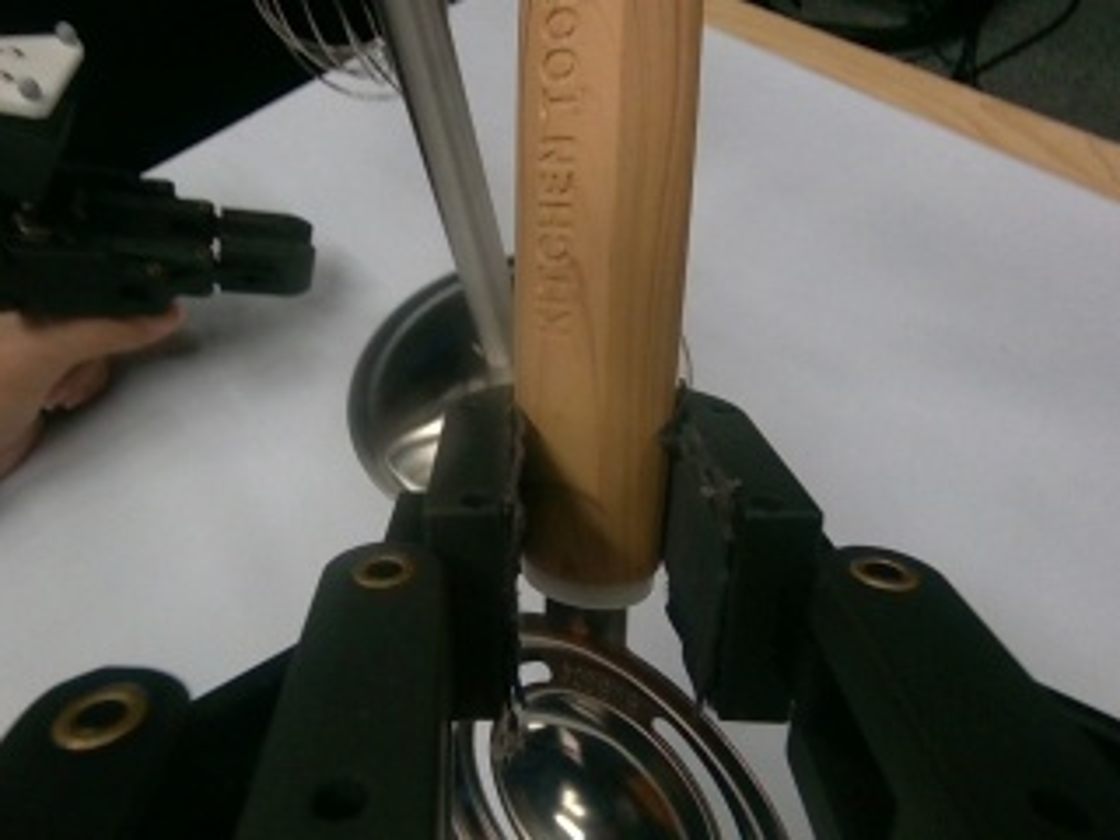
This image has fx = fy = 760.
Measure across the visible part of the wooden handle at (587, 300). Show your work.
Physical span ≈ 2.0 cm
Edge pixels: (515, 297), (679, 306)
Span in pixels = √((679 − 515)² + (306 − 297)²) = 164 px
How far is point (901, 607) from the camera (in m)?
0.07
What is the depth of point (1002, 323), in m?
0.31
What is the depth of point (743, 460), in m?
0.08
